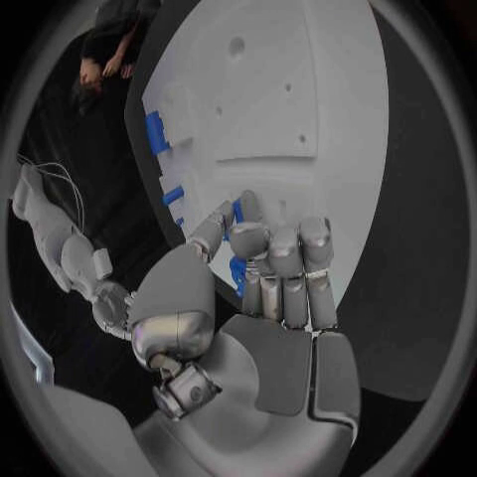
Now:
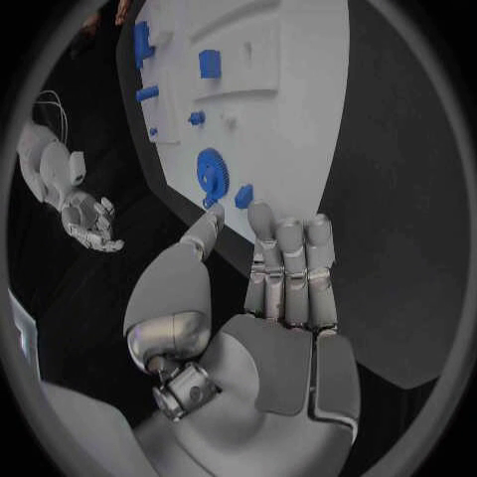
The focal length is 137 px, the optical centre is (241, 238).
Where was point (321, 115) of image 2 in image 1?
[348, 257]
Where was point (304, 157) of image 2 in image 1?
[331, 281]
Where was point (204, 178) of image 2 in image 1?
[238, 281]
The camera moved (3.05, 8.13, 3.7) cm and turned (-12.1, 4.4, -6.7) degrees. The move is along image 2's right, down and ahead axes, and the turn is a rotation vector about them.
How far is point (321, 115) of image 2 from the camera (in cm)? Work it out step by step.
In image 1: (348, 257)
Lens distortion: too large to triangulate
Depth ≈ 8.1 cm
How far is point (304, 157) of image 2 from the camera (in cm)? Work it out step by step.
In image 1: (331, 281)
Lens distortion: too large to triangulate
Depth ≈ 11.1 cm
